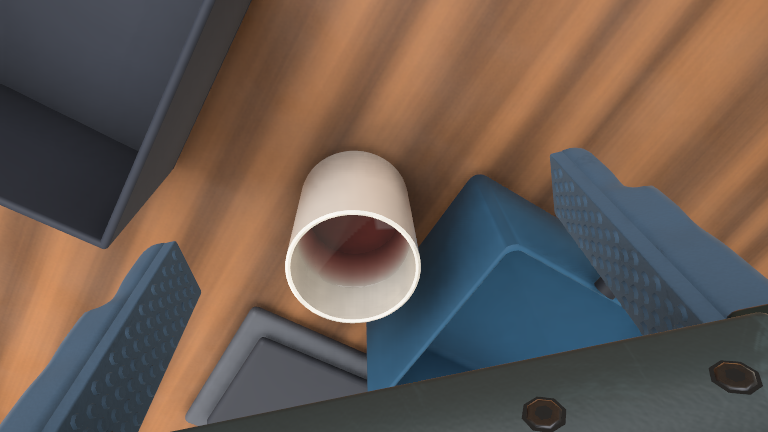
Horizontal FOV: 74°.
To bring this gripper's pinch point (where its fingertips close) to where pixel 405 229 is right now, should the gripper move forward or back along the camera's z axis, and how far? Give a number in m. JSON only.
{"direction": "forward", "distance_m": 0.096}

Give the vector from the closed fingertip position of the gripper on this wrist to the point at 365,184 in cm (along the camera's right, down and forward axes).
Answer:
(-0.4, -2.0, 11.6)

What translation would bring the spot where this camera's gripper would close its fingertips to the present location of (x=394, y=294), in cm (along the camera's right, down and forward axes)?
(1.1, 4.0, 12.4)

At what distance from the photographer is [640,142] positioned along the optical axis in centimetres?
32.0

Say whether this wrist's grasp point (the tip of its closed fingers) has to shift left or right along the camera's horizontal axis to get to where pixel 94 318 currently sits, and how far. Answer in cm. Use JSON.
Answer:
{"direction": "left", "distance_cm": 6.3}

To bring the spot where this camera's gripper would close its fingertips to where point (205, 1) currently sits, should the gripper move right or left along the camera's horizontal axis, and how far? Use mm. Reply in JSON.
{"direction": "left", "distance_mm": 58}

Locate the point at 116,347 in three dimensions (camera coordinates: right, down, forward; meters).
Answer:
(-0.060, 0.029, 0.114)

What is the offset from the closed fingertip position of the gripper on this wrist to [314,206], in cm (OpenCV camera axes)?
(-3.0, -0.8, 10.4)

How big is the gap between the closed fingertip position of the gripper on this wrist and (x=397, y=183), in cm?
14.5

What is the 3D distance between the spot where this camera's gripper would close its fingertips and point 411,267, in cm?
12.4

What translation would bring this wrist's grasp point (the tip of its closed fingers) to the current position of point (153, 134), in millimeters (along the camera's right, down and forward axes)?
(-86, -36, 51)

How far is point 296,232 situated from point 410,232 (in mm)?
56

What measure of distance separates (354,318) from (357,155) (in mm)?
96

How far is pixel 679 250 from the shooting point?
0.307ft

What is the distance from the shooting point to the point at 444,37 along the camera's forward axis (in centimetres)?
28.6

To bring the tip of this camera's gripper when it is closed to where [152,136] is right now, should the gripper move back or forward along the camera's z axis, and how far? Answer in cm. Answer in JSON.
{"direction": "forward", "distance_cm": 5.1}

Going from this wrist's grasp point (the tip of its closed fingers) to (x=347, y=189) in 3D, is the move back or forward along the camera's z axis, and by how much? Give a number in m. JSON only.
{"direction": "forward", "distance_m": 0.109}

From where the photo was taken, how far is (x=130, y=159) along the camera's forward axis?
0.288 metres

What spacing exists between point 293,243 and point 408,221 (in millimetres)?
60

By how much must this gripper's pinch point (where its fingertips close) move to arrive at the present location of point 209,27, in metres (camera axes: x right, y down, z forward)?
(-0.062, -0.075, 0.044)
